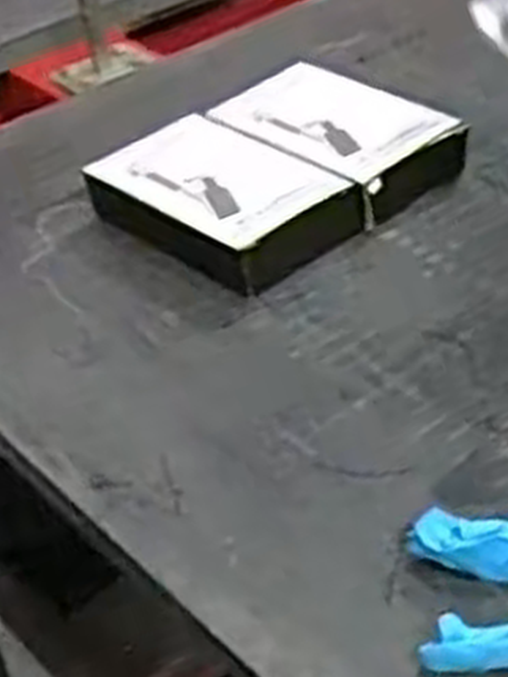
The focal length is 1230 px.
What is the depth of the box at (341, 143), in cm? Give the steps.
Endpoints: (207, 112), (465, 159)
Actual size ~ 13.0 cm
Apparent size = sqrt((465 - 207)**2 + (159 - 112)**2) = 262 px
Depth = focal length * actual size / apparent size = 1230 * 13.0 / 262 = 61.0 cm
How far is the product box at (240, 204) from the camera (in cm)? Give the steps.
Endpoints: (83, 169), (363, 228)
Actual size ~ 13.4 cm
Apparent size = sqrt((363 - 83)**2 + (228 - 169)**2) = 286 px
Depth = focal length * actual size / apparent size = 1230 * 13.4 / 286 = 57.6 cm
